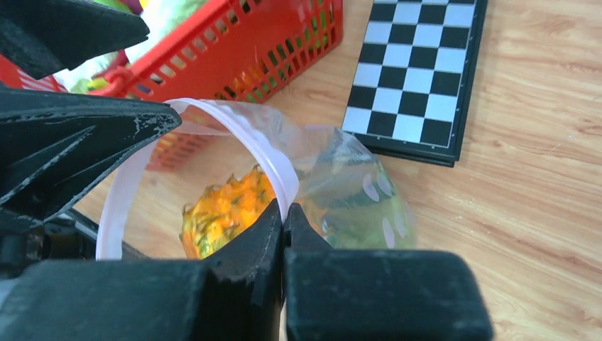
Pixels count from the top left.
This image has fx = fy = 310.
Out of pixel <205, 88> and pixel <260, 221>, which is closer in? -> pixel <260, 221>
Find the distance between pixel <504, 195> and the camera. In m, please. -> about 0.392 m
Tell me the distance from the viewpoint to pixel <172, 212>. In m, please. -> about 0.524 m
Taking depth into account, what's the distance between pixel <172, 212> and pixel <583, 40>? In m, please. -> about 0.664 m
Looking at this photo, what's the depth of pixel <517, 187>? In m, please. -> about 0.391 m
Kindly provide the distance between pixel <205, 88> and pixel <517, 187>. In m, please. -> about 0.425 m
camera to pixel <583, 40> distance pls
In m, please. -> about 0.410 m
